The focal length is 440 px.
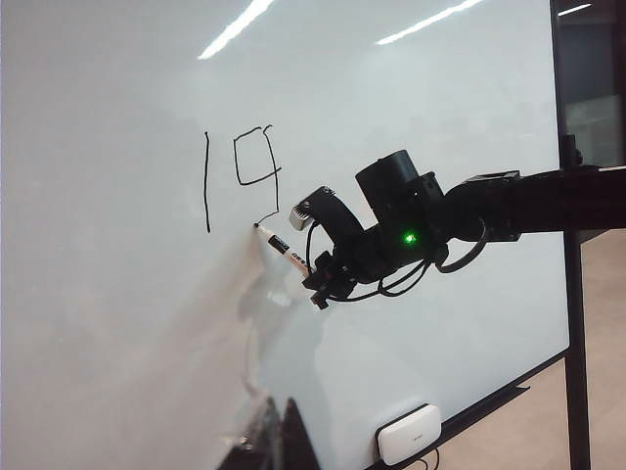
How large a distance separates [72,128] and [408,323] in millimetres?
570

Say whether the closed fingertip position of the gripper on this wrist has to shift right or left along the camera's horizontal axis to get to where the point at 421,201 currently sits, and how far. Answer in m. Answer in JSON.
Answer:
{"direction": "right", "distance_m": 0.110}

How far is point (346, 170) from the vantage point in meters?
0.669

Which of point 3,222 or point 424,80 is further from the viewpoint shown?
point 424,80

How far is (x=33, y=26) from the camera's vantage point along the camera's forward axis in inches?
18.18

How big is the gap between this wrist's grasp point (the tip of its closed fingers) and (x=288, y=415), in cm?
61.3

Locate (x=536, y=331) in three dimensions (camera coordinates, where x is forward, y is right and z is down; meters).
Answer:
(0.945, 0.455, 0.202)

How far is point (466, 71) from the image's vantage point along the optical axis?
768mm

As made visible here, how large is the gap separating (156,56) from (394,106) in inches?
13.99

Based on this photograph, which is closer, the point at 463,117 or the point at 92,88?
the point at 92,88

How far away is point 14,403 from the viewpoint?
1.597 ft

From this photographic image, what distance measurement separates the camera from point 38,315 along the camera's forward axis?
0.491 metres

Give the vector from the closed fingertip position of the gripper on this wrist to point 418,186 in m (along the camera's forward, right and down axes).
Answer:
(0.355, 0.107, -0.088)

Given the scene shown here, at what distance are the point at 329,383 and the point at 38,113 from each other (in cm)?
52.4

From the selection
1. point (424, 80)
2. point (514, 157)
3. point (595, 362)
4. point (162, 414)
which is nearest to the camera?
point (162, 414)

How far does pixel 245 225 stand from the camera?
1.964 ft

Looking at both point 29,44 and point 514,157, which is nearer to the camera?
point 29,44

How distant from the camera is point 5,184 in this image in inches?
18.28

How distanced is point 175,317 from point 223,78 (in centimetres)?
30.9

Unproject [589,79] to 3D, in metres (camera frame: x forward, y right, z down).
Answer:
(3.546, 2.131, -1.242)

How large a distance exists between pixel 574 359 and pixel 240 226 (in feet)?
2.862

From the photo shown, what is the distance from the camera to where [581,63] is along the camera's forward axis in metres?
3.473

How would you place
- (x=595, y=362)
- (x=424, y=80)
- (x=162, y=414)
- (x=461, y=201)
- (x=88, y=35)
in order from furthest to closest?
(x=595, y=362) → (x=424, y=80) → (x=162, y=414) → (x=88, y=35) → (x=461, y=201)

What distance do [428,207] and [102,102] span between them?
1.239 feet

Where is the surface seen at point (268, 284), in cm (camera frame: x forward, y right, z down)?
(62.4, -7.4, 6.8)

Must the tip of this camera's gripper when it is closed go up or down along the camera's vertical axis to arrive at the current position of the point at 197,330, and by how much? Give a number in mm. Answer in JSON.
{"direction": "down", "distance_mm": 85}

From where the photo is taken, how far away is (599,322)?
2.480 metres
